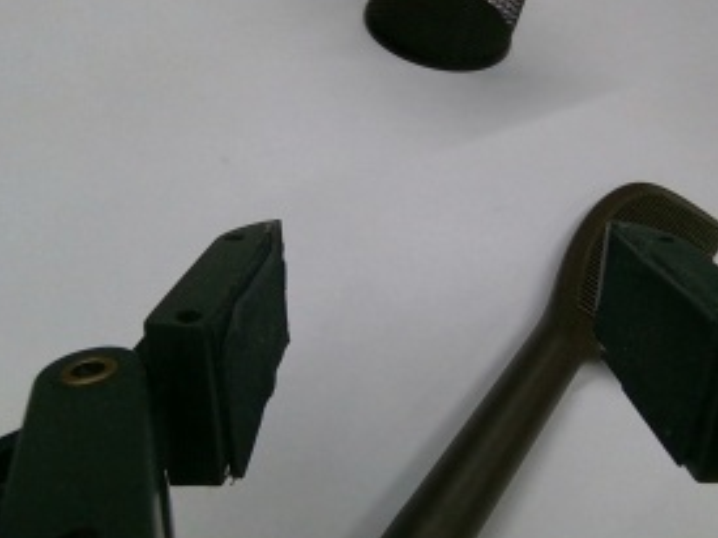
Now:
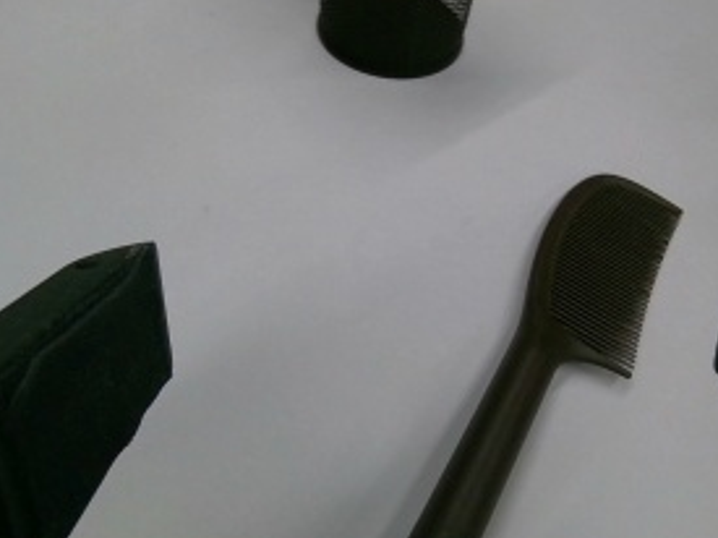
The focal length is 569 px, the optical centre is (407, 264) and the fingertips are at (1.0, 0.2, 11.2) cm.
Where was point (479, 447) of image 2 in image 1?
[488, 429]
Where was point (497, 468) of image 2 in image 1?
[505, 455]
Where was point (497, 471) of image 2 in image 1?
[505, 458]
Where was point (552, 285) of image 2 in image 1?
[583, 280]
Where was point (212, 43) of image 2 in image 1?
[257, 15]
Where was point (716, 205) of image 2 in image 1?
out of view
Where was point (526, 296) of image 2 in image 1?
[554, 287]
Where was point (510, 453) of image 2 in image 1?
[521, 442]
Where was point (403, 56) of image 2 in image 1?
[449, 49]
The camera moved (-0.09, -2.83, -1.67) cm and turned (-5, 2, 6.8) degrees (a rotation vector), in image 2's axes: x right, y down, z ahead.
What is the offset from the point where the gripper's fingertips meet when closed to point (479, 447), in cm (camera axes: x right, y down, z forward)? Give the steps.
Match in image 1: (488, 429)
Lens distortion: small
Without the rotation = (488, 429) rotated by (5, -2, -6.8) degrees = (482, 367)
Shift in y = 367 - 447 = -80 px
Pixels from centre = 367 - 264 = 103 px
Depth = (focal length * move down - pixels from centre * move ahead) / shift = (569 * (-2.83) - 103 * (-1.67)) / (-80) = (-1610.27 - (-172.01)) / (-80) = -1438.26 / (-80) = 18.0 cm
Right of the camera = (x - centre x) * depth / focal length = (479 - 407) * 18.0 / 569 = 2.3 cm
Down from the camera = (y - centre y) * depth / focal length = (447 - 264) * 18.0 / 569 = 5.8 cm
From the fingertips = (right, down, depth) - fingertips = (2.3, 5.8, 18.0) - (1.0, 0.2, 11.2) = (1.3, 5.6, 6.8) cm
Is that point where the fingertips would close? no
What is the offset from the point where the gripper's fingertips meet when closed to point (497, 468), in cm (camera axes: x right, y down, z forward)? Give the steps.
Match in image 1: (505, 455)
Lens distortion: small
Without the rotation = (505, 455) rotated by (5, -2, -6.8) degrees = (501, 389)
Shift in y = 389 - 468 = -79 px
Pixels from centre = 389 - 264 = 125 px
Depth = (focal length * move down - pixels from centre * move ahead) / shift = (569 * (-2.83) - 125 * (-1.67)) / (-79) = (-1610.27 - (-208.75)) / (-79) = -1401.52 / (-79) = 17.7 cm
Right of the camera = (x - centre x) * depth / focal length = (497 - 407) * 17.7 / 569 = 2.8 cm
Down from the camera = (y - centre y) * depth / focal length = (468 - 264) * 17.7 / 569 = 6.3 cm
From the fingertips = (right, down, depth) - fingertips = (2.8, 6.3, 17.7) - (1.0, 0.2, 11.2) = (1.8, 6.1, 6.5) cm
Is that point where the fingertips would close? no
